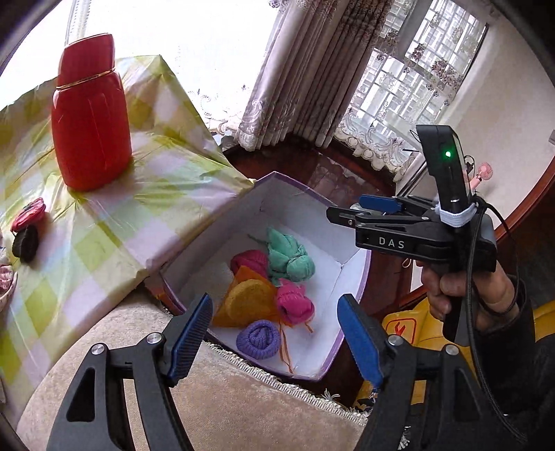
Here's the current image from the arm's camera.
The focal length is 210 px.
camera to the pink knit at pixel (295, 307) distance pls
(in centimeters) ~32.5 centimeters
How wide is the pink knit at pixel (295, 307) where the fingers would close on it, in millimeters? ~47 millimeters
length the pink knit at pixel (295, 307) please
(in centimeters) ~8.3 centimeters
